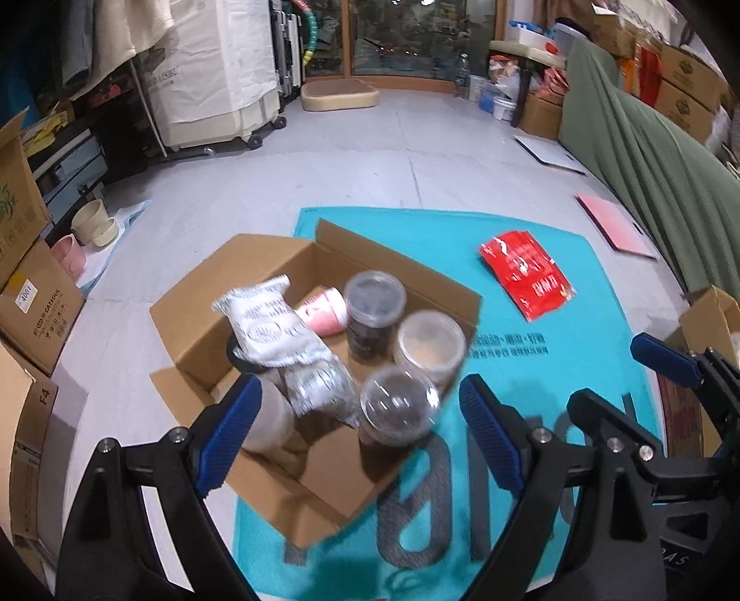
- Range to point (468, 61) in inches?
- 46.3 inches.
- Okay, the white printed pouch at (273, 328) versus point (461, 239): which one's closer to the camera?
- The white printed pouch at (273, 328).
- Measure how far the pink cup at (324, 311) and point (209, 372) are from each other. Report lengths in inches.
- 6.3 inches.
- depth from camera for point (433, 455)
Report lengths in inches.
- 10.7 inches.
